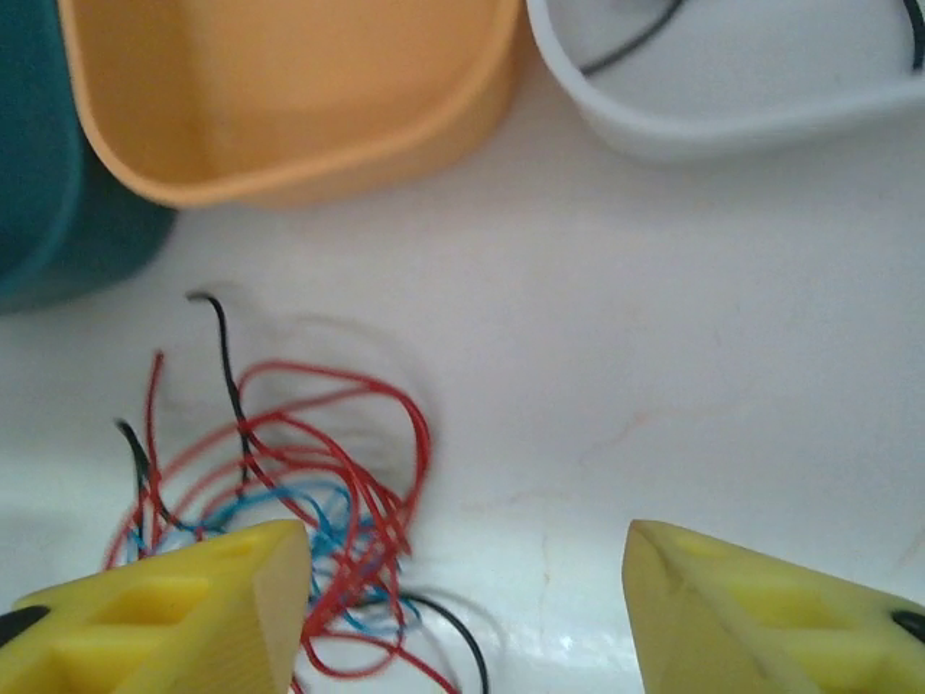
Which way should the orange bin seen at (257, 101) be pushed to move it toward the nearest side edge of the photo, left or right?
left
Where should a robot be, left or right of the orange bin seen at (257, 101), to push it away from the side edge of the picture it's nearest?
left
